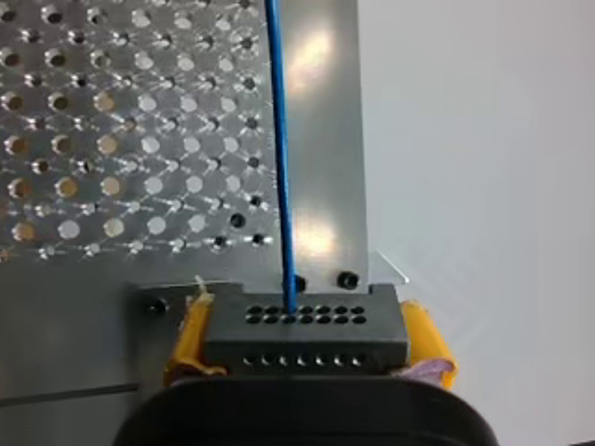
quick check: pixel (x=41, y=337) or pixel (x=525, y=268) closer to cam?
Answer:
pixel (x=41, y=337)
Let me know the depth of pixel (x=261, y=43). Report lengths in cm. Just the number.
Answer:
28.9
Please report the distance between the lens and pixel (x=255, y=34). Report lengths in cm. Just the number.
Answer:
28.8
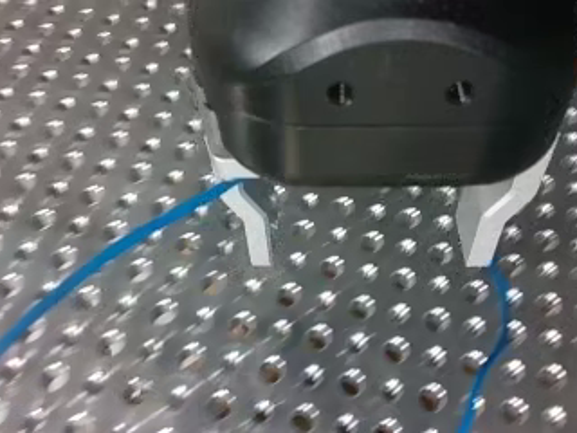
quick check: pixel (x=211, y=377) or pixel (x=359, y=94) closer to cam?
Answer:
pixel (x=359, y=94)
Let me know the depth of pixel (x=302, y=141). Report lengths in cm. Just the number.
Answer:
8.7
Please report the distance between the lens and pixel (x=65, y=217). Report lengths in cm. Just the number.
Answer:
22.0
